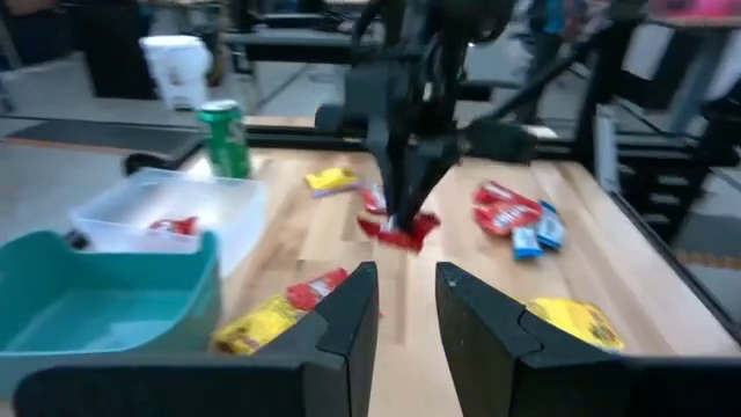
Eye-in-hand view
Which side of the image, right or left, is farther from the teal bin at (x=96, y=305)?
Right
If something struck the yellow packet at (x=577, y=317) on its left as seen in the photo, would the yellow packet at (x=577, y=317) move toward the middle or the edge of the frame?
The edge
